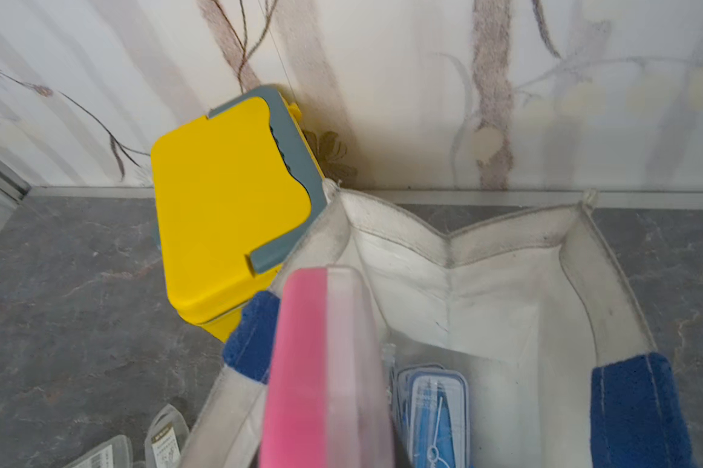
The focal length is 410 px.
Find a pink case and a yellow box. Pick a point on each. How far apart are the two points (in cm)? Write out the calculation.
Pink case: at (325, 450), depth: about 6.0 cm
Yellow box: at (233, 165), depth: about 40.1 cm
Difference across the image: about 11.4 cm
Depth difference = 40.1 - 6.0 = 34.1 cm
Straight-line distance = sqrt(difference across the image^2 + depth difference^2) = sqrt(11.4^2 + 34.1^2) = 36.0 cm
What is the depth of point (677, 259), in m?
0.376
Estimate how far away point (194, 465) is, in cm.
18.4
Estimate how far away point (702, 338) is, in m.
0.338
